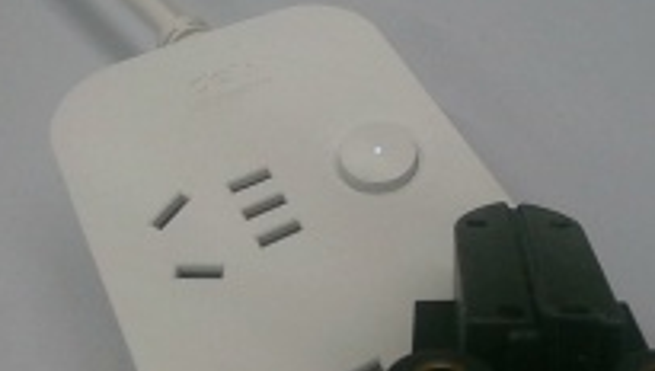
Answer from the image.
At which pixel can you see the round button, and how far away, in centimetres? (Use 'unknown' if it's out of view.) (378, 155), 12.6cm
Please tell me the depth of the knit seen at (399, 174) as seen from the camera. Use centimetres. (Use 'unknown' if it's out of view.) unknown
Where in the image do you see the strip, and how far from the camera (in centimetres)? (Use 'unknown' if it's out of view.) (225, 235), 11.9cm
